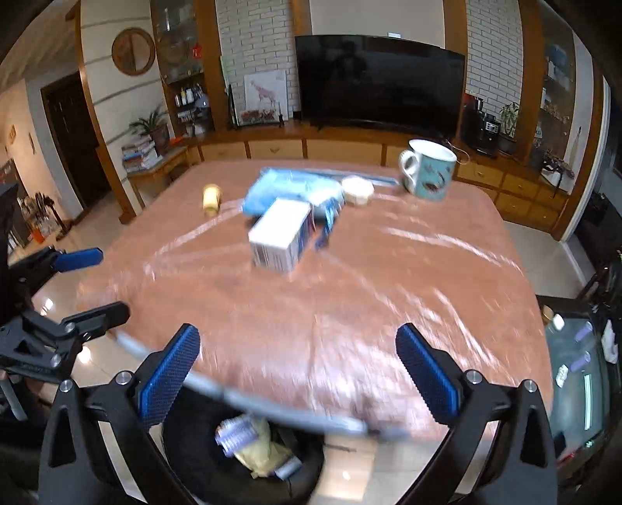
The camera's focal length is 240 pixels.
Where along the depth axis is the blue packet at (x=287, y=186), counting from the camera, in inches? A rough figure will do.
About 12 in.
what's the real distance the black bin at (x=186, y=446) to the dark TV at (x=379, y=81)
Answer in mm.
Approximately 2033 mm.
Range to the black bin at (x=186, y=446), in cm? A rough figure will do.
Depth: 26 cm.
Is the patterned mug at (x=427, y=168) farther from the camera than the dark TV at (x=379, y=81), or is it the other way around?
The farther one is the dark TV.
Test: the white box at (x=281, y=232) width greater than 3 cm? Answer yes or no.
yes
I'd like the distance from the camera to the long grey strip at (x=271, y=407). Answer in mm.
Depth: 159 mm.
